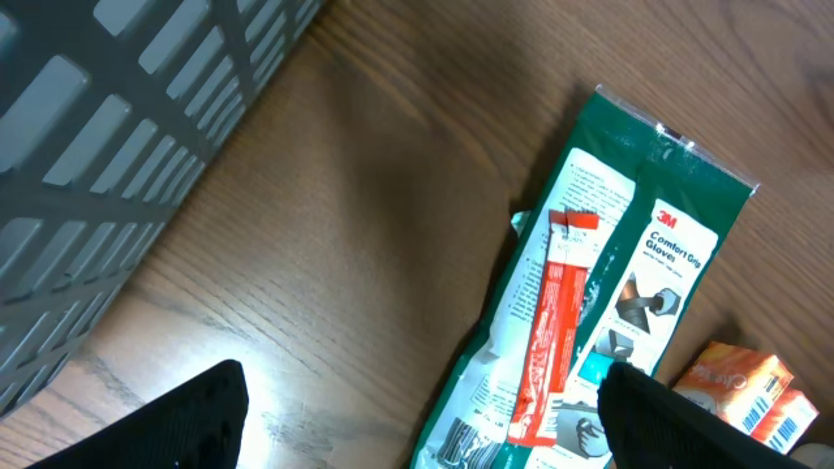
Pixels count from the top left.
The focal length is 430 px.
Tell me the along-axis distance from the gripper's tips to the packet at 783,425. 12.9 cm.
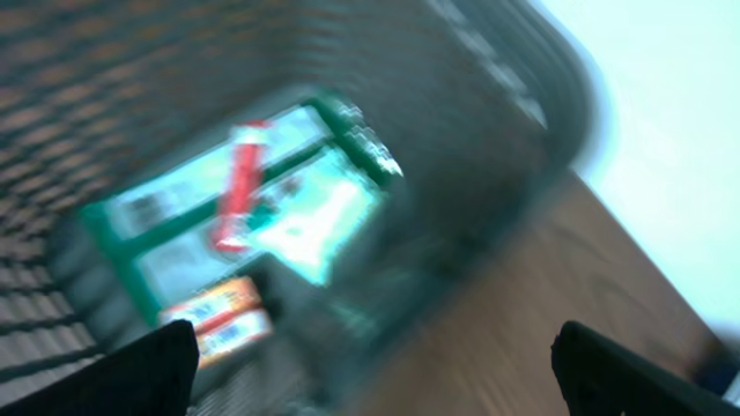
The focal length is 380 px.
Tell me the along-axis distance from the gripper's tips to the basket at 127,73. 23.8 cm.
